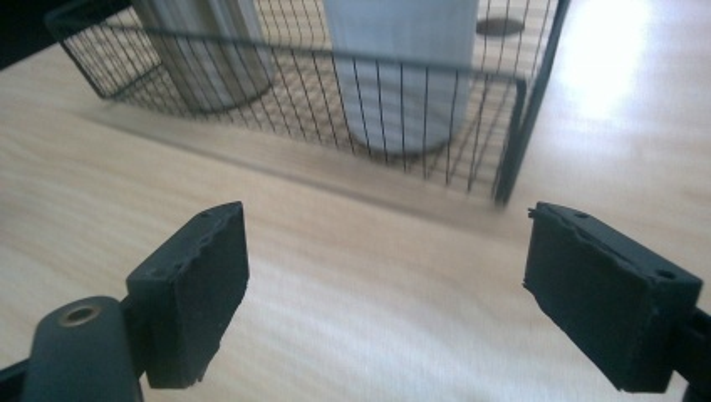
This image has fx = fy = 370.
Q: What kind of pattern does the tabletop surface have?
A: Woodgrain
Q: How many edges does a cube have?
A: A cube has 12 edges.
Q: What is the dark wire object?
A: It is a wire mesh basket.
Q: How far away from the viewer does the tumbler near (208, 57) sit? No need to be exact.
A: Roughly 28 centimeters.
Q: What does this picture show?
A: A robot gripper's two dark fingers are over a light wooden surface, facing a wire basket that holds a silvery metal cylinder and a whitish one.
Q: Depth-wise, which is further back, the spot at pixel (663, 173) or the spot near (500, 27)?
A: The spot near (500, 27).
